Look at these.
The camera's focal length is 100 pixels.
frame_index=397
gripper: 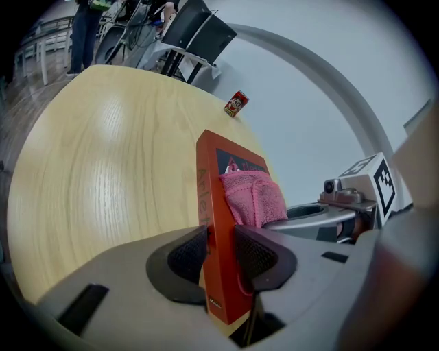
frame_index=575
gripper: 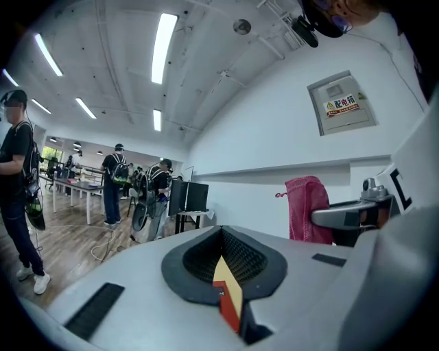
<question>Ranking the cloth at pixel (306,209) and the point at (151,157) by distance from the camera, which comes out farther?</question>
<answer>The point at (151,157) sits farther back.</answer>
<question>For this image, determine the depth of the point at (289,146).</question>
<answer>It's 0.820 m away.</answer>
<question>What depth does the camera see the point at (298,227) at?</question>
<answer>Roughly 0.148 m.</answer>
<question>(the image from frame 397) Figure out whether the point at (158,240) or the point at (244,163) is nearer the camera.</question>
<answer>the point at (158,240)</answer>
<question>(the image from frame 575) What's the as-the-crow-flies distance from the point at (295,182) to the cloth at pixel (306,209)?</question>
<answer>0.055 m or so.</answer>
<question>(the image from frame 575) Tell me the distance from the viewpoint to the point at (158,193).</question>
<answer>The depth is 1.509 m.</answer>
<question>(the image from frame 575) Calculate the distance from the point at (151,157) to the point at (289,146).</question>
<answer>approx 5.119 m</answer>
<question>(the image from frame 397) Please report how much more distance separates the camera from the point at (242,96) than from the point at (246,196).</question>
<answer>0.182 m, approximately.</answer>
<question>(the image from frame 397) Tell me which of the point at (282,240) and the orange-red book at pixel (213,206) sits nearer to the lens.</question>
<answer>The point at (282,240) sits closer.</answer>
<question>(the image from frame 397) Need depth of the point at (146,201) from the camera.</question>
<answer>Around 0.096 m.</answer>
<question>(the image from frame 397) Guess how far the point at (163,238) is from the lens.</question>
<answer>The point at (163,238) sits about 0.078 m away.</answer>
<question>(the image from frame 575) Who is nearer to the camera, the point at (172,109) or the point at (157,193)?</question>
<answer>The point at (157,193), I think.</answer>
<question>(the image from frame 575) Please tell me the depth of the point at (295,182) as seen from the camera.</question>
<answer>Somewhere near 0.175 m.</answer>
